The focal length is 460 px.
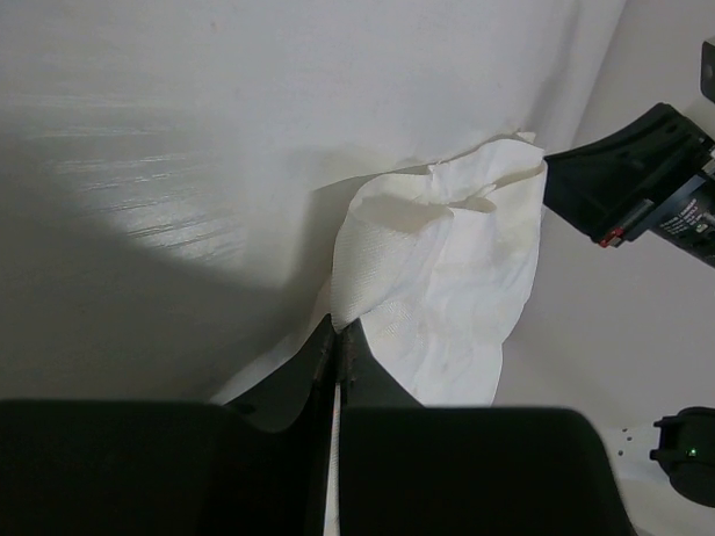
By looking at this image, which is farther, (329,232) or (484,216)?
(484,216)

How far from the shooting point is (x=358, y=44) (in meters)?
0.121

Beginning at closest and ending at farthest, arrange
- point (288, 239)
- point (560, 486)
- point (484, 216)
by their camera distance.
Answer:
point (560, 486) < point (288, 239) < point (484, 216)

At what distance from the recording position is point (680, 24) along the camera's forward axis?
2.281ft

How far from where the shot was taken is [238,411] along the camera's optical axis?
0.074 m

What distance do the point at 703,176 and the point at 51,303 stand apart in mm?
384

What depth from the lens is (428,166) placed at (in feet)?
0.653

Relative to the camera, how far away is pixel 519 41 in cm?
25.8

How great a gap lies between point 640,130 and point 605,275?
0.584 m

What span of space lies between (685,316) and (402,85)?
0.877 m

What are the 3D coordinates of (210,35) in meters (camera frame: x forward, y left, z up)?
(0.080, 0.026, 0.041)

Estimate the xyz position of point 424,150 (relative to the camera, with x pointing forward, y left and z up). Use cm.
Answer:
(19.0, -2.8, 4.9)

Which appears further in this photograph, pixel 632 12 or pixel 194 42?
pixel 632 12

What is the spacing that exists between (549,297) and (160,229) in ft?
3.055

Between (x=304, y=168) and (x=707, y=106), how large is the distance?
0.353 meters

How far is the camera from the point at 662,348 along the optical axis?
2.743 ft

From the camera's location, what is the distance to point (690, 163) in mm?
315

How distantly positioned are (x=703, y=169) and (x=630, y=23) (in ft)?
1.845

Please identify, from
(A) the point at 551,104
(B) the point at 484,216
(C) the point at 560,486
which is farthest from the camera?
(A) the point at 551,104

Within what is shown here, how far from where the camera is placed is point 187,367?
4.27 inches

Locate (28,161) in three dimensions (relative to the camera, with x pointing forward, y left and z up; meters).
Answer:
(0.063, 0.046, 0.015)

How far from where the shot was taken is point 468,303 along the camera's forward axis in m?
0.299

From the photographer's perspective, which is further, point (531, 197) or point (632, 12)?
point (632, 12)
